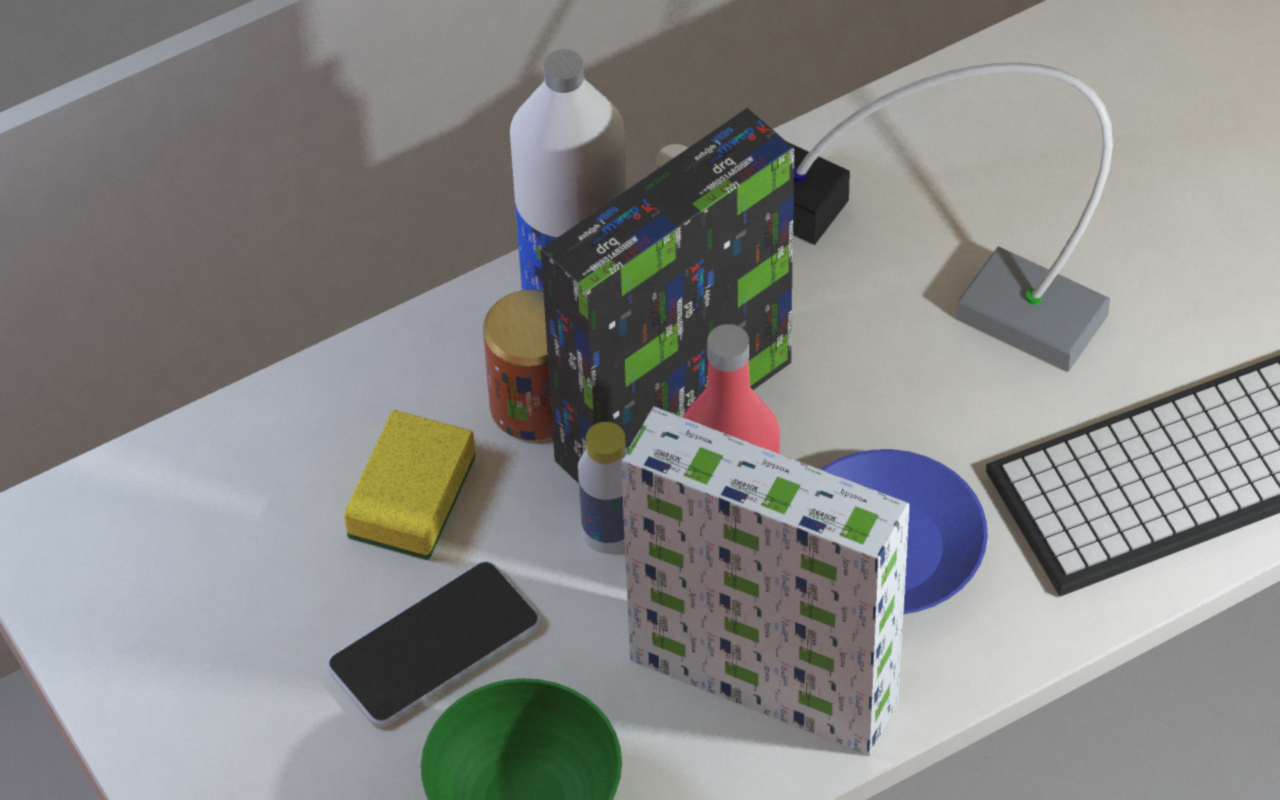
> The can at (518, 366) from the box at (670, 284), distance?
Between the can at (518, 366) and the box at (670, 284), the distance is 0.16 metres.
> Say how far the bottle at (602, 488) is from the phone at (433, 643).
The estimated distance from the phone at (433, 643) to the bottle at (602, 488) is 0.18 metres.
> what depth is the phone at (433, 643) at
Relative to the camera, the phone at (433, 643) sits at a depth of 3.16 metres.
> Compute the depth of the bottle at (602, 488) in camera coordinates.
Seen from the camera, the bottle at (602, 488) lies at a depth of 3.15 metres.
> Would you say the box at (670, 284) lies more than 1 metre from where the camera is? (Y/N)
Y
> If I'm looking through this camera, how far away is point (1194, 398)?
The range from the camera to point (1194, 398) is 3.27 metres.
